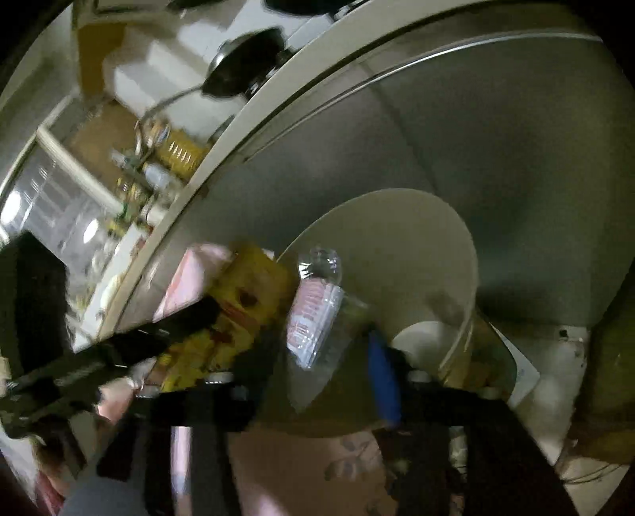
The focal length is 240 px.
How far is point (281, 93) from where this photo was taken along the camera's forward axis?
0.916 feet

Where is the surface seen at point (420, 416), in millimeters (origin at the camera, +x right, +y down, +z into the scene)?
(31, 45, 61)

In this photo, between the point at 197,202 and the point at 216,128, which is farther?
the point at 216,128

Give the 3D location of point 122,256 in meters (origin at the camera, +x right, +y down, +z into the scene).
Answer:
(-1.008, -0.078, 0.955)

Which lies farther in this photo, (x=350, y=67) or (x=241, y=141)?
(x=241, y=141)

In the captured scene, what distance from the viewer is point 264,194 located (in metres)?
0.555

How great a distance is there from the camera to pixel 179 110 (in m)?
0.859

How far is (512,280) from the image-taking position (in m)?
0.343

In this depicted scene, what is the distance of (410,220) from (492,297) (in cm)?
37.0

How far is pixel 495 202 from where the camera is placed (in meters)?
0.256

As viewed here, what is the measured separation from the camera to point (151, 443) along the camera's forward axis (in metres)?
0.048

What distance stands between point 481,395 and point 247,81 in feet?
2.457

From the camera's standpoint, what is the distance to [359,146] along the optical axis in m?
0.314

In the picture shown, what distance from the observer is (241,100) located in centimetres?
87.5

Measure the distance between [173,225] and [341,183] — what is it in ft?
2.118

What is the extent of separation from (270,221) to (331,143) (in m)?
0.352

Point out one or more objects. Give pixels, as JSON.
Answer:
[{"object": "crinkled red-and-clear plastic wrapper", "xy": [316, 314]}]

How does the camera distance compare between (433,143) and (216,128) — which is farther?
(216,128)
